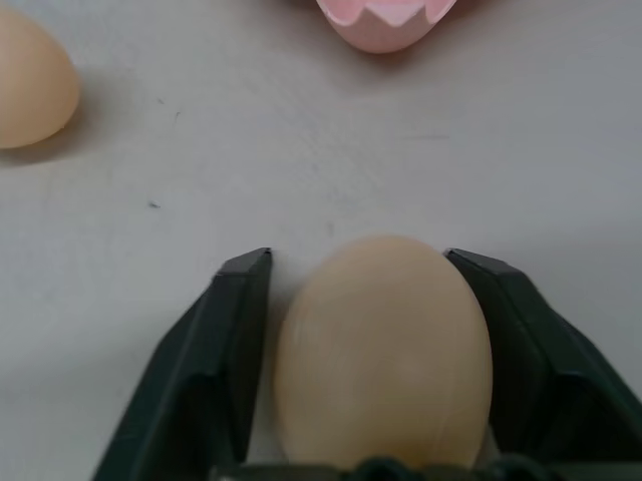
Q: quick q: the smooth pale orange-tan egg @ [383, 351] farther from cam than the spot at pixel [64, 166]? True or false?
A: false
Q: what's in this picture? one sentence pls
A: A wrist camera view of a dark gripper with its jaws around a tan egg over a pale surface, with another egg and a pink zigzag-edged cup partly in view.
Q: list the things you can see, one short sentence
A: Two tan eggs, part of a pink cup with a zigzag rim, and dark gripper jaws on a whitish surface.
